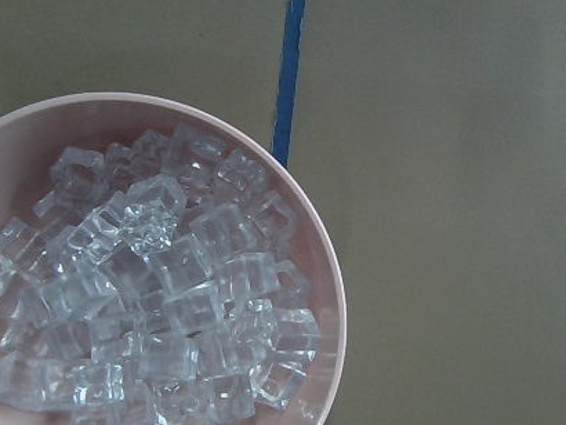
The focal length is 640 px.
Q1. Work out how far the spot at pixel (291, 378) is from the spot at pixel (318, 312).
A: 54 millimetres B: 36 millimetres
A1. B

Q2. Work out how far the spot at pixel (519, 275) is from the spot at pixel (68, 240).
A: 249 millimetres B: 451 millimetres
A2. A

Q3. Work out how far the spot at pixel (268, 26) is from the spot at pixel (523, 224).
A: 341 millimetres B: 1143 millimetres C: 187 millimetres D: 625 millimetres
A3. C

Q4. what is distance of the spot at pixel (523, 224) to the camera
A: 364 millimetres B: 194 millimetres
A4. A

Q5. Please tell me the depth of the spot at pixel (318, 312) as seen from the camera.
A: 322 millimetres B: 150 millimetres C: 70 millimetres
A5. A

